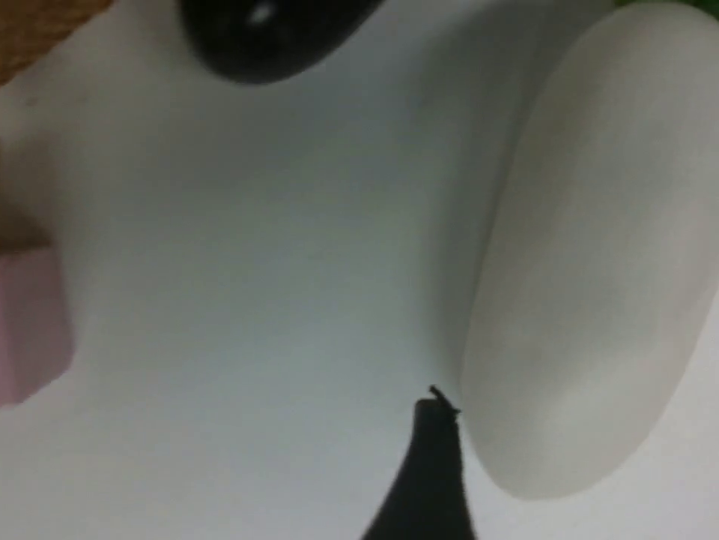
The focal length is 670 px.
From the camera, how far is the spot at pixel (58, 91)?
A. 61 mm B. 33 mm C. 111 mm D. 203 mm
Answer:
D. 203 mm
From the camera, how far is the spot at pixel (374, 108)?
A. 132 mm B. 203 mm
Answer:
B. 203 mm
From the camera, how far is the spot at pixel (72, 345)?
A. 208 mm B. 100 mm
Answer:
A. 208 mm
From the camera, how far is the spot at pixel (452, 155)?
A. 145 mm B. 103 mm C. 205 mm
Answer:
C. 205 mm
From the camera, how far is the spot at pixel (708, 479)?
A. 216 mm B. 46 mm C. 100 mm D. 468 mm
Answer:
A. 216 mm
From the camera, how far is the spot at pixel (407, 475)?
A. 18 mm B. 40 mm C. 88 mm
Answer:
C. 88 mm
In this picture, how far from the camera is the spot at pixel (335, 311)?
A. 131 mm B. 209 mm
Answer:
B. 209 mm
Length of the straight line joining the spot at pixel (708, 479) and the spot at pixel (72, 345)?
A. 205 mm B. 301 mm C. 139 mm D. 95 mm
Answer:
A. 205 mm
